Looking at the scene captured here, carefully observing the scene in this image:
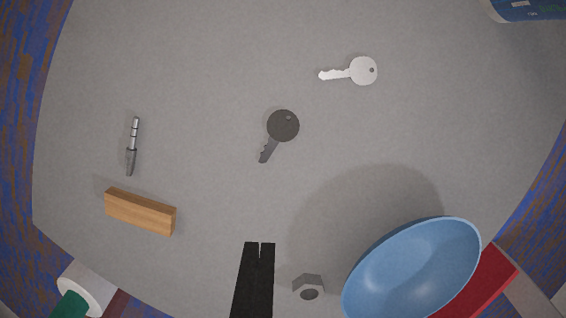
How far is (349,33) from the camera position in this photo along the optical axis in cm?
18.0

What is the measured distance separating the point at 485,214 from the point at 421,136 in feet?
0.51

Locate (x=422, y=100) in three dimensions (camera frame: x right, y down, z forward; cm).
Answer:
(12.0, -5.1, 19.8)

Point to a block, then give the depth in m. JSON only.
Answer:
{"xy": [140, 211], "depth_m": 0.213}

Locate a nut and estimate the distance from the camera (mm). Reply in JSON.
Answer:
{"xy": [308, 283], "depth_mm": 244}

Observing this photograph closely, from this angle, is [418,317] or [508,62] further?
[418,317]

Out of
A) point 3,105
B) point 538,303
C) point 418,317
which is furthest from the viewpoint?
point 3,105

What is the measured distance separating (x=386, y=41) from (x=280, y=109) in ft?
0.34

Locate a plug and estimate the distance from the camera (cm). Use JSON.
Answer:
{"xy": [132, 148], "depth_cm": 20.1}

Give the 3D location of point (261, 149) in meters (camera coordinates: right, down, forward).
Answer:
(-0.018, -0.008, 0.211)

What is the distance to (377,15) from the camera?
6.86 inches

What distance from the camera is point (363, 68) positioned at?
0.19 m

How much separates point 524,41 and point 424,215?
0.23 meters

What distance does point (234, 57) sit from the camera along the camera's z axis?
18.6 cm

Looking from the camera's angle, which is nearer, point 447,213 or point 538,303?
point 447,213

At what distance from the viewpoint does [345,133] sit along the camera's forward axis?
0.681 ft

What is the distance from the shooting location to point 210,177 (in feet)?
0.72

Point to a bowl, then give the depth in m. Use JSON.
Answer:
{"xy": [413, 269], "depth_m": 0.259}

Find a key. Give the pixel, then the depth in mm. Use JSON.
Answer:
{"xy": [279, 132], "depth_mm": 203}

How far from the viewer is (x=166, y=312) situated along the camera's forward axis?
288mm

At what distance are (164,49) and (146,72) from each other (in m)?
0.03

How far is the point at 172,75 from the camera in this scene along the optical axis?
18.9 cm
